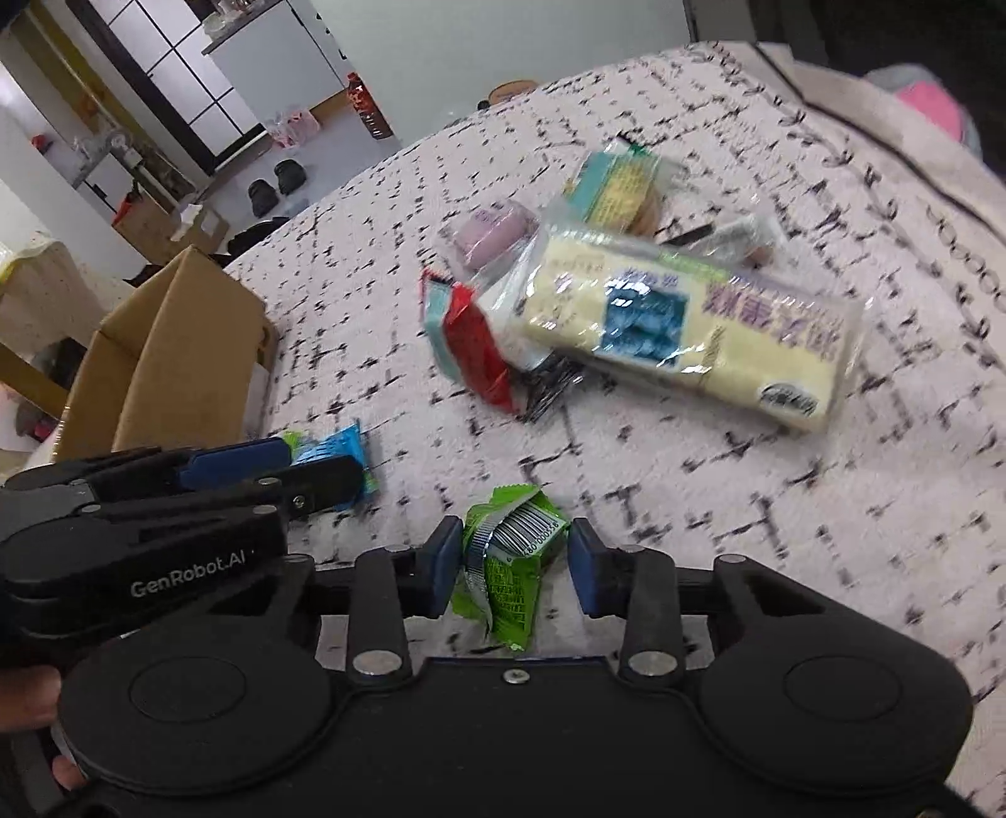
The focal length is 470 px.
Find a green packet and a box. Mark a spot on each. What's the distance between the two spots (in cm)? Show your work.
Green packet: at (515, 532), depth ≈ 13.7 cm
Box: at (173, 365), depth ≈ 20.7 cm
Difference across the image ≈ 19.7 cm
Depth difference = 20.7 − 13.7 = 7.0 cm
Straight-line distance = √(difference across the image² + depth difference²) = √(19.7² + 7.0²) = 20.9 cm
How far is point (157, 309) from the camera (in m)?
0.267
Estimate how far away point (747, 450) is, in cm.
15.9
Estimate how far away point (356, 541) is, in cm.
20.3
